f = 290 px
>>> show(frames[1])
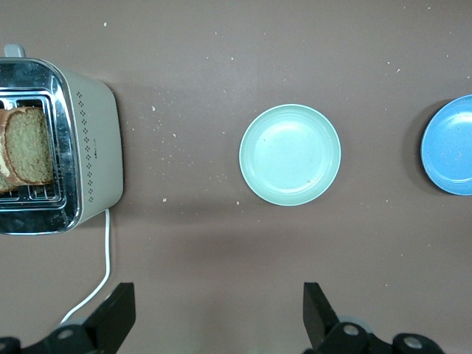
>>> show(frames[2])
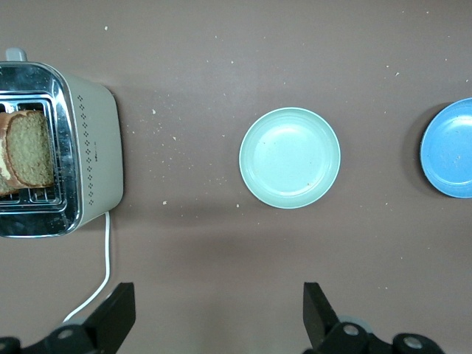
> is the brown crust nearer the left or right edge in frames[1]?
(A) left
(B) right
A
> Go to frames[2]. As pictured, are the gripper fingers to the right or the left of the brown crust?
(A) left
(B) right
B
